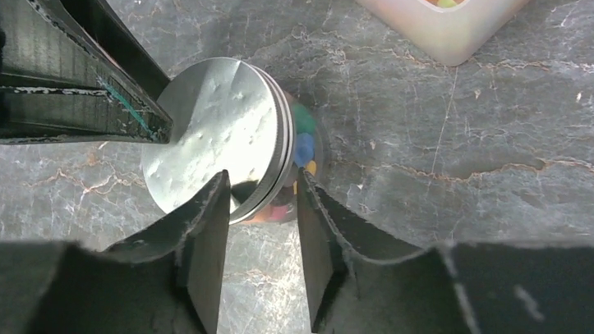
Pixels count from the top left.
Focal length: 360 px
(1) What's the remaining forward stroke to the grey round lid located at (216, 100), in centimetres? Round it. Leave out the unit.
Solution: 4
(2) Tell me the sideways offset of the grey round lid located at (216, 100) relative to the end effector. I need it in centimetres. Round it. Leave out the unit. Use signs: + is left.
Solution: +2
